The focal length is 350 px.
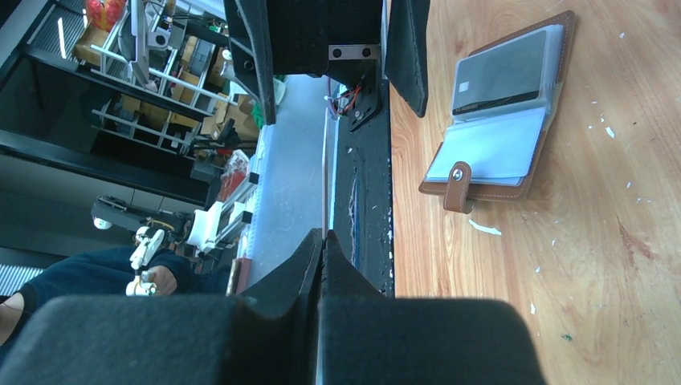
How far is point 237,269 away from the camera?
0.711m

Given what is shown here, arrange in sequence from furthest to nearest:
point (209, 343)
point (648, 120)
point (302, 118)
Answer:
point (302, 118) → point (648, 120) → point (209, 343)

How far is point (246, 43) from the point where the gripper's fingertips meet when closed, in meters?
0.126

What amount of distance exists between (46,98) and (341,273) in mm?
5111

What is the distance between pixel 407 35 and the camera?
6.95 inches

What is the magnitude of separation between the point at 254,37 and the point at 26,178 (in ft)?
15.590

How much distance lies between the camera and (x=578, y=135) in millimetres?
238

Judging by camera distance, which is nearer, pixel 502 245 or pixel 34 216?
pixel 502 245

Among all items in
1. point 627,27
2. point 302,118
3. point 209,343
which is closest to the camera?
point 209,343

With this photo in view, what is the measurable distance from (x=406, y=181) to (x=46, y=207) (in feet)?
15.236

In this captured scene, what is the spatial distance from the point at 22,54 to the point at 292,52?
190.30 inches

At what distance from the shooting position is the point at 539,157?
0.257m

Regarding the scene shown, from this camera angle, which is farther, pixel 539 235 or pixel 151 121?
pixel 151 121

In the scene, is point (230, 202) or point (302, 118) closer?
point (302, 118)

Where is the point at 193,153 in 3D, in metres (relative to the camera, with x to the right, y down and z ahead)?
(-1.781, -0.459, 4.275)

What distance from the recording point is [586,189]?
0.730 feet

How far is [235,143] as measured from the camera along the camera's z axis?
3.683 meters

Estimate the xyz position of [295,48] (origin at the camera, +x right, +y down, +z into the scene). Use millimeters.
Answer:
(-26, -90, 219)

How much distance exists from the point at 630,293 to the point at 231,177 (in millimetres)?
3772

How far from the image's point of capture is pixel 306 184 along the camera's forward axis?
61.9 cm

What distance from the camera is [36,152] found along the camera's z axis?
11.638 ft

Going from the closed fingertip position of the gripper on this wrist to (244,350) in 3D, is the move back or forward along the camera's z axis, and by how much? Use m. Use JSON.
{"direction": "back", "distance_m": 0.111}

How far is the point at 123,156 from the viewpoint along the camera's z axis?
13.773 feet

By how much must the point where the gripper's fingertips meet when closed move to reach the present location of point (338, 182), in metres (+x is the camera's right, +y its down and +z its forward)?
(0.007, -0.032, 0.365)

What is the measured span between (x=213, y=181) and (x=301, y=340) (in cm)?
455.2

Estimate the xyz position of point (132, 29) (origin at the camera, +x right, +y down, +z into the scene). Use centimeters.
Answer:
(-42.1, -33.3, 70.5)

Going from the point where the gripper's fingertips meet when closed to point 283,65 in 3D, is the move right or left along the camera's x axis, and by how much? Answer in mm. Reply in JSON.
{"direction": "left", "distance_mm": 29}
